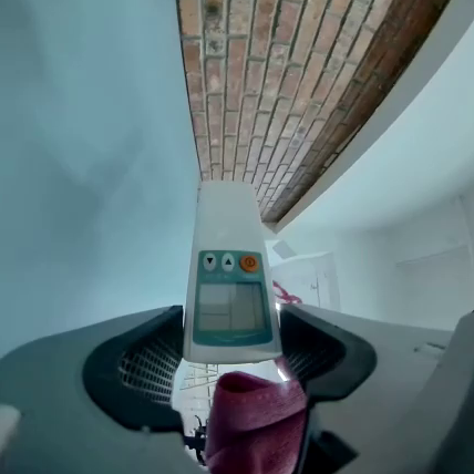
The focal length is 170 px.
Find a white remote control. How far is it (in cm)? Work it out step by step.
Location: (228, 277)
Edges: (189, 272), (268, 272)
Size in pixels = 268 - 189 = 79 px
Actual size ≈ 4.6 cm
Depth = focal length · actual size / size in pixels = 170 · 4.6 / 79 = 9.9 cm
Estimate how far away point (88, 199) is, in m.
0.118
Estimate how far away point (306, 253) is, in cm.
159.3
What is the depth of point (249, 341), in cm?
7.5
